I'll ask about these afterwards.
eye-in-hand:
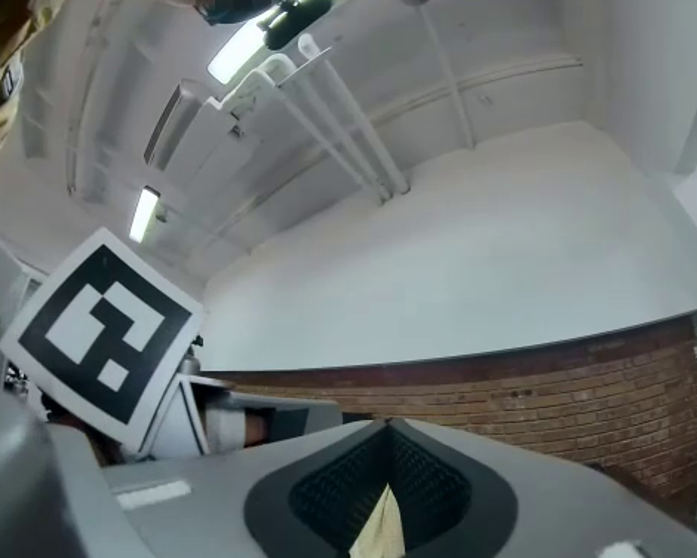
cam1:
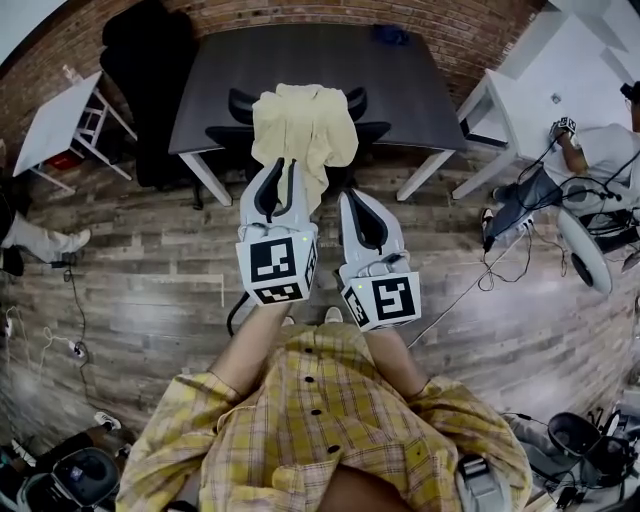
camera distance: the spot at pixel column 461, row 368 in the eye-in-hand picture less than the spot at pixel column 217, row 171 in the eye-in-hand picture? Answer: yep
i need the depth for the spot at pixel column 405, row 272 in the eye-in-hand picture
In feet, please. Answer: 4.8
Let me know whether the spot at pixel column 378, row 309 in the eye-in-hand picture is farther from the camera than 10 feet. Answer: nope
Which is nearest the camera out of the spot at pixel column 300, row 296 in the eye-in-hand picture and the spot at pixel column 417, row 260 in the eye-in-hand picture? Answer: spot at pixel column 417, row 260 in the eye-in-hand picture
